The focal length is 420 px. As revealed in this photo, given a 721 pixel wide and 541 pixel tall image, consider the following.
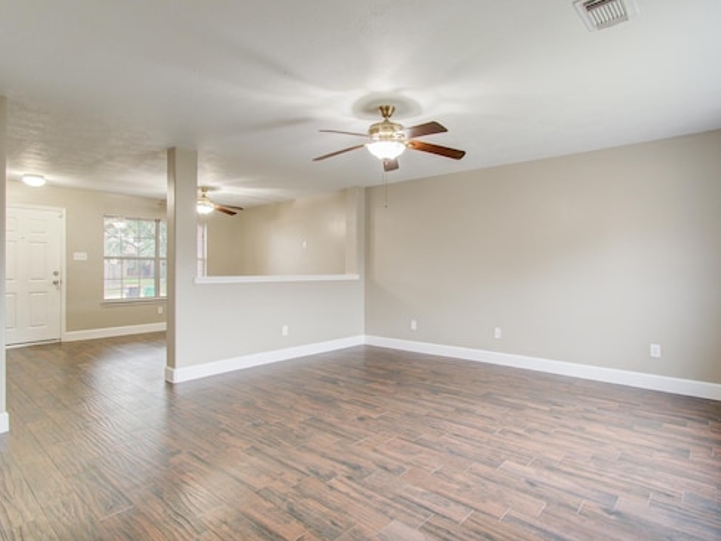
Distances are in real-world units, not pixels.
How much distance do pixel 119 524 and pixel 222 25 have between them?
8.10ft

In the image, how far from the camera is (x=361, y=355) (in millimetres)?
5694

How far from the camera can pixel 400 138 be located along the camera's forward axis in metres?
3.11

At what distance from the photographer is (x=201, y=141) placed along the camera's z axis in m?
4.20

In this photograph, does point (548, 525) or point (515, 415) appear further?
point (515, 415)

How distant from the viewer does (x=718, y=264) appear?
143 inches

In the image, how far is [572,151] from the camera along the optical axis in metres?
4.37

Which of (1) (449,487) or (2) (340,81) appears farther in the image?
(2) (340,81)

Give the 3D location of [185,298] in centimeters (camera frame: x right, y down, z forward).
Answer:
(-184, 29, 450)

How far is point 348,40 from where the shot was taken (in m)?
2.27

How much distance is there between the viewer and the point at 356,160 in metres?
4.89

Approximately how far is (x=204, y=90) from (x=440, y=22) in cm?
173

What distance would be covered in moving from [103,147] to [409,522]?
4.51 m

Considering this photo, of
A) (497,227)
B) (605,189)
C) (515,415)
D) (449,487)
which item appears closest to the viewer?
(449,487)

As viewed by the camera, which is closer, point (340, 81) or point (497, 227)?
point (340, 81)

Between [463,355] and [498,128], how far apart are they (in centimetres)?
294

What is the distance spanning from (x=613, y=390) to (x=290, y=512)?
336 centimetres

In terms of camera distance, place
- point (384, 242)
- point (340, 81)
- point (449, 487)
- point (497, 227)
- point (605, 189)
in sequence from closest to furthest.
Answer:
1. point (449, 487)
2. point (340, 81)
3. point (605, 189)
4. point (497, 227)
5. point (384, 242)

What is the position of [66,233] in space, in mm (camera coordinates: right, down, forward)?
(-4639, -587, 6834)

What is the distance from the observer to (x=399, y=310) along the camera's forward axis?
6.13m

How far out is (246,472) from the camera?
2.49 meters

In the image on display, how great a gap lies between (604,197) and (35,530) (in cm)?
503

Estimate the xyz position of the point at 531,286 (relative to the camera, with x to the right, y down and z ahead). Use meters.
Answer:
(2.00, 0.18, 4.81)
